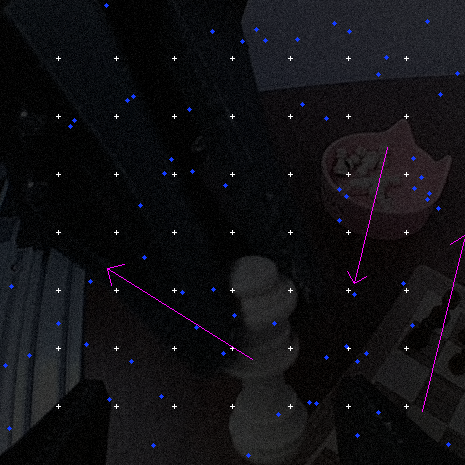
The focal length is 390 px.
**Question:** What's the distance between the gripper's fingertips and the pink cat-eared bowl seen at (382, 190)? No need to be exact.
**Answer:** The fingertips are 33 centimetres from the pink cat-eared bowl seen at (382, 190).

